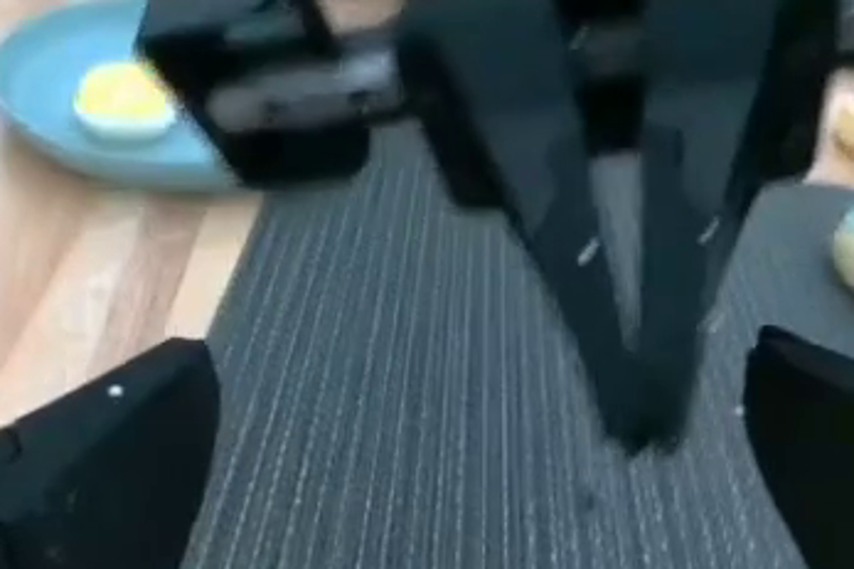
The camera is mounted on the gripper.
If the end effector travels 35 centimeters straight along where it's pointed, does it stop short of the yellow-iced donut located at x=124, y=107?
no

Looking at the gripper, is the yellow-iced donut located at x=124, y=107 off to its left or its right?
left

